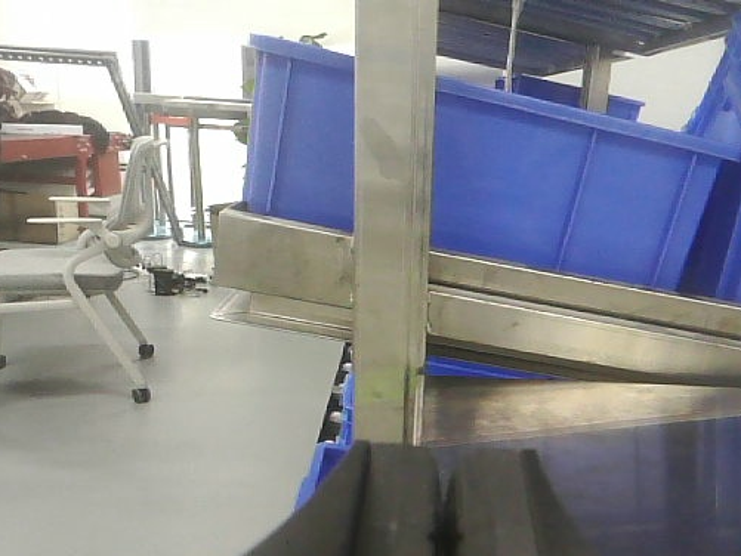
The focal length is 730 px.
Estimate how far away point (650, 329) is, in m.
0.66
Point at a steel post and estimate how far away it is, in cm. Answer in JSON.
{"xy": [395, 222], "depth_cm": 60.2}
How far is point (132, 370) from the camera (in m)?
2.34
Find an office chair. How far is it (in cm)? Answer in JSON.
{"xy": [74, 266], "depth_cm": 225.7}
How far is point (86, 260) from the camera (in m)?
2.33
